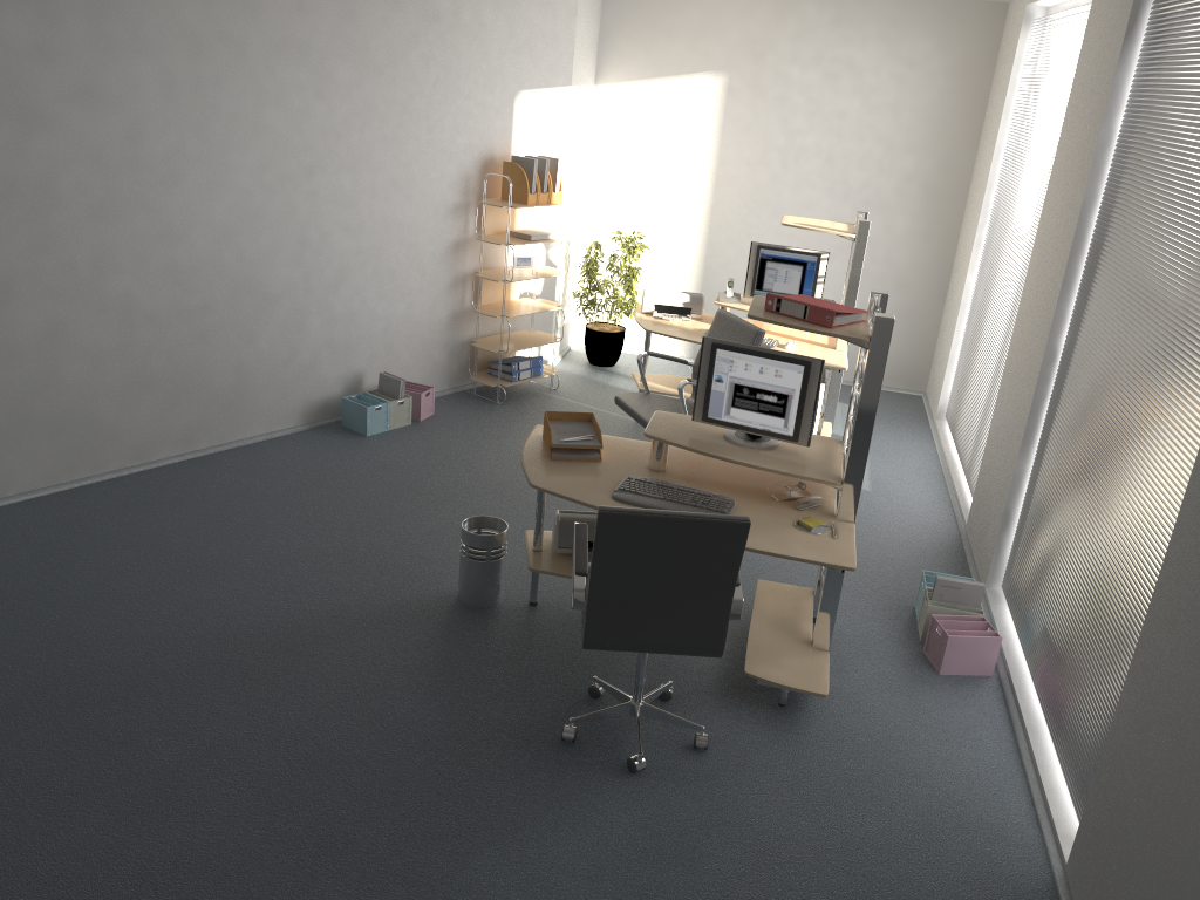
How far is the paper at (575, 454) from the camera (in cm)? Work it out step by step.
Endpoints: (549, 452), (601, 454)
Physical size ≈ 23.1 cm
Size in pixels = √((601 - 549)² + (454 - 452)²) = 52 px
Focal length ≈ 1040 px
Depth = focal length × physical size / size in pixels = 1040 × 23.1 / 52 = 462.0 cm
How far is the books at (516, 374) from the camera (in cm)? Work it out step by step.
Endpoints: (489, 374), (543, 374)
Physical size ≈ 39.3 cm
Size in pixels = 543 - 489 = 54 px
Depth = focal length × physical size / size in pixels = 1040 × 39.3 / 54 = 756.9 cm
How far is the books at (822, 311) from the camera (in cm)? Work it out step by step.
Endpoints: (765, 299), (866, 321)
Physical size ≈ 41.3 cm
Size in pixels = √((866 - 765)² + (321 - 299)²) = 103 px
Depth = focal length × physical size / size in pixels = 1040 × 41.3 / 103 = 417.0 cm
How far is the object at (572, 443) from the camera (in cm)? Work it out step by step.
Endpoints: (549, 440), (601, 440)
Physical size ≈ 23.1 cm
Size in pixels = 601 - 549 = 52 px
Depth = focal length × physical size / size in pixels = 1040 × 23.1 / 52 = 462.0 cm
